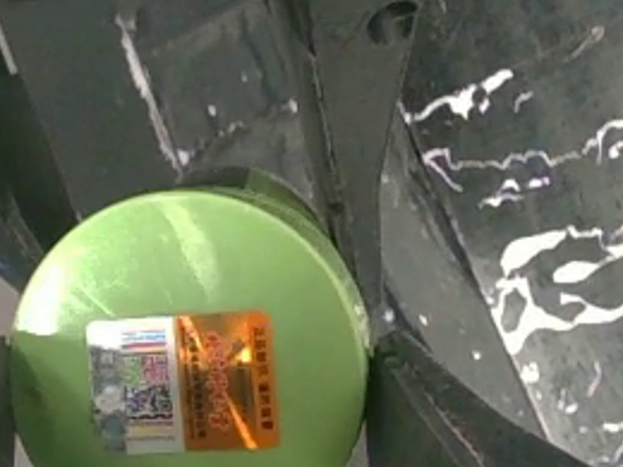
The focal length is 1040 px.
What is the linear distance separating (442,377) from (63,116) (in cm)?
37.5

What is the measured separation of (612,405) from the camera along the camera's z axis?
1.340 feet

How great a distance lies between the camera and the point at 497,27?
0.42 metres

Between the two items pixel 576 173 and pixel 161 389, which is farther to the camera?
pixel 576 173

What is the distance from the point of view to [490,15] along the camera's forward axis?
1.374 feet

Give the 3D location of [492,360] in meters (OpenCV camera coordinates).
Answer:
(0.071, 0.050, 0.422)

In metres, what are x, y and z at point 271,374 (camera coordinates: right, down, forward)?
(-0.006, 0.019, 0.139)

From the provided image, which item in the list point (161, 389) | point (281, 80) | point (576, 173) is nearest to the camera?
point (161, 389)

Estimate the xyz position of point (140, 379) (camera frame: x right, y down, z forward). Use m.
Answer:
(-0.023, 0.020, 0.138)

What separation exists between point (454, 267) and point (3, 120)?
269 mm

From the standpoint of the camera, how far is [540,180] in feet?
1.36

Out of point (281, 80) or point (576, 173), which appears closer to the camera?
point (576, 173)

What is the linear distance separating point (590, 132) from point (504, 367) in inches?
3.83

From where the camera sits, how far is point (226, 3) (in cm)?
45.2

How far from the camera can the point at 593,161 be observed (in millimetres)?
409

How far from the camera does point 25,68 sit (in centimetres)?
47.3

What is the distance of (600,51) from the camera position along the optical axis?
1.339 feet

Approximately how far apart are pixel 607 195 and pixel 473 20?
8.6 centimetres

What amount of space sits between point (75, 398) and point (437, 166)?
0.989 ft

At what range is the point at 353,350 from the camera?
139 millimetres

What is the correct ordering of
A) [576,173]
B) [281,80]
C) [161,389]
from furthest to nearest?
[281,80] → [576,173] → [161,389]

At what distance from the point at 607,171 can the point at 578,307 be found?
0.05m
